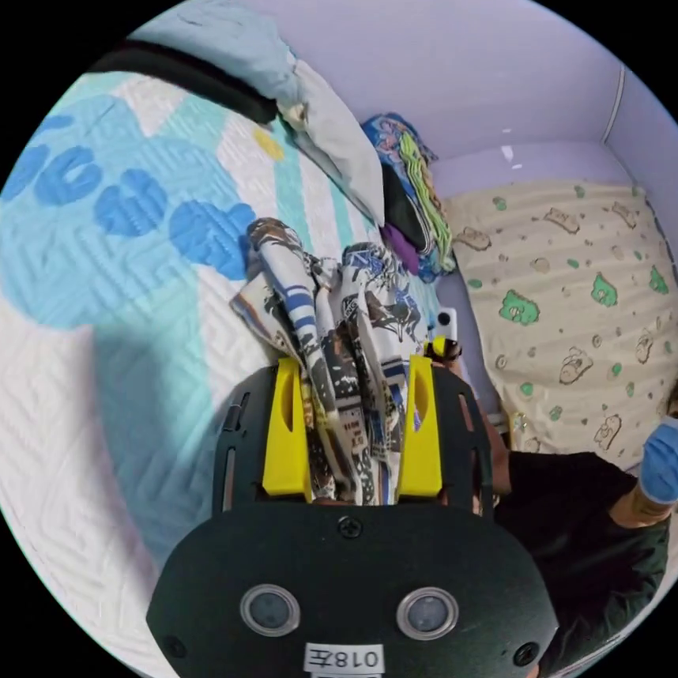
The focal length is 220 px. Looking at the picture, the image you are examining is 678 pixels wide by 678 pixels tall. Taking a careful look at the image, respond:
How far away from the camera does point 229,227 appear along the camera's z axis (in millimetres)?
162

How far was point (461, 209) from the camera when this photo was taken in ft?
4.045

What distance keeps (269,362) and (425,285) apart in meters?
1.364

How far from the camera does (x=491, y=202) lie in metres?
1.123

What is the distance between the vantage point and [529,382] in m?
1.073

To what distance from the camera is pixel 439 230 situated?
0.926 m

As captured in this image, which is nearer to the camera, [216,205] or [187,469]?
[187,469]

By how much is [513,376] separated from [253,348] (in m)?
1.516

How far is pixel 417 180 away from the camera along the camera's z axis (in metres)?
0.954

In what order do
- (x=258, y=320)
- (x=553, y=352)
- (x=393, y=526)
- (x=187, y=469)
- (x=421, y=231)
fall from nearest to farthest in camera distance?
(x=393, y=526), (x=187, y=469), (x=258, y=320), (x=421, y=231), (x=553, y=352)

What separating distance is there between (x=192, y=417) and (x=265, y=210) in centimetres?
20.1

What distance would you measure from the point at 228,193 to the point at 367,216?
0.434 m

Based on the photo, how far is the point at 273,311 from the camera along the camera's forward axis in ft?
0.470

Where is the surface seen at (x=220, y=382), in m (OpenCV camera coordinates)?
(-0.075, 0.026, 0.130)

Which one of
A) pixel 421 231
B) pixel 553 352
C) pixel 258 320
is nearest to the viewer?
pixel 258 320

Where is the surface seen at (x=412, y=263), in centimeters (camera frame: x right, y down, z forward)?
(26.5, -28.2, 77.3)

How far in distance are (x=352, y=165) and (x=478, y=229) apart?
1.264m

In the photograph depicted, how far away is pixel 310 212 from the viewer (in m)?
0.284

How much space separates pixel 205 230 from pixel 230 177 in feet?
0.249

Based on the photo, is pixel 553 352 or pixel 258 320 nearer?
pixel 258 320

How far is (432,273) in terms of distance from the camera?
124.4 centimetres

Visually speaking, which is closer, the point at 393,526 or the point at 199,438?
the point at 393,526

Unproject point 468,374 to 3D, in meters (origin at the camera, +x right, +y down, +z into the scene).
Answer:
(0.869, 0.230, 1.322)
